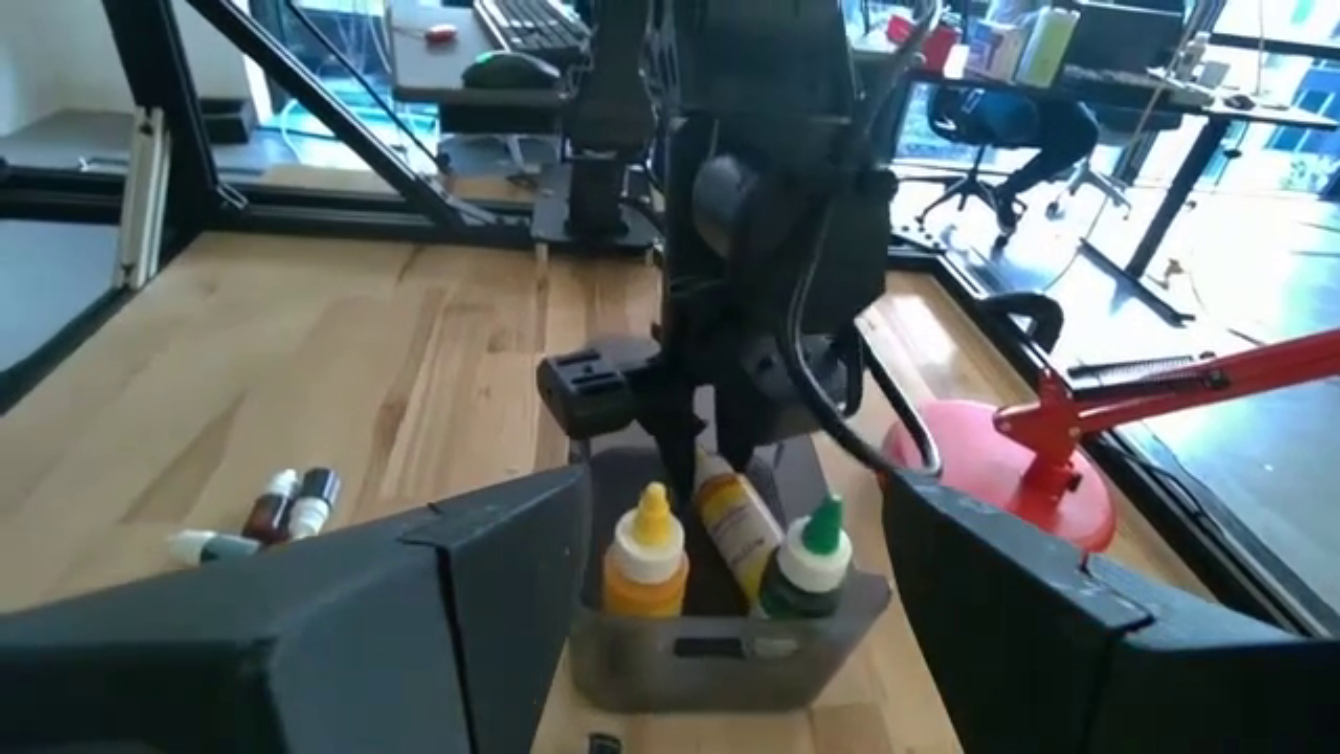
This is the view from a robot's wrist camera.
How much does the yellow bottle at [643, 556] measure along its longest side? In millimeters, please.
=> 50 mm
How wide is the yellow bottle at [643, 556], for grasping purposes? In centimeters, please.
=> 3.0 cm
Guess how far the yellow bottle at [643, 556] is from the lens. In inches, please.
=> 10.3 in
